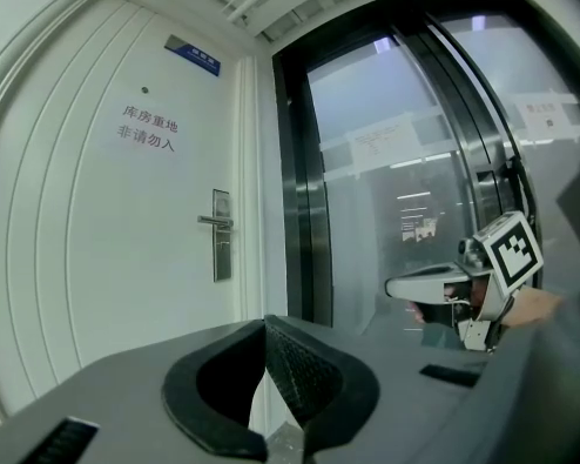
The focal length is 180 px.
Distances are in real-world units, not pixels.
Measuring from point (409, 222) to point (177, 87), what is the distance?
111.3 cm

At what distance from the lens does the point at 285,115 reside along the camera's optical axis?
100.9 centimetres

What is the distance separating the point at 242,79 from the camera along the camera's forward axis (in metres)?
0.770

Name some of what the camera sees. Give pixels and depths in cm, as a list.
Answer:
- lock plate (220,239): 60.0 cm

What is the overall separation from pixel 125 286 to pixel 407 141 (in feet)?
3.980

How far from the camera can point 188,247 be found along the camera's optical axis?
501 millimetres

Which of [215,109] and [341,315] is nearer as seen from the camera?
[215,109]

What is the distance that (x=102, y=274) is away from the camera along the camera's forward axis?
282 millimetres

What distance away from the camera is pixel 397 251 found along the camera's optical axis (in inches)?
29.33

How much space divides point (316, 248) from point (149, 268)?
76.6 centimetres

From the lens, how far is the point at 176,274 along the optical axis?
45.5cm

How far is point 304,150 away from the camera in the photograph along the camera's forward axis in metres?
1.042

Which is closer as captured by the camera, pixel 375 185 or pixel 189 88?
pixel 189 88

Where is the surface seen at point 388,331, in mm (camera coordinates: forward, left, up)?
(720, -465, -458)

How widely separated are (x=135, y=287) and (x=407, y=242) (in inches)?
39.38

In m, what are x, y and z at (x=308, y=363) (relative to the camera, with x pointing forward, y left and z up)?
(0.062, -0.009, -0.053)

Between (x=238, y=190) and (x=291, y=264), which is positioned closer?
(x=238, y=190)

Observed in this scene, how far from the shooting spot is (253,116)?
2.552 ft
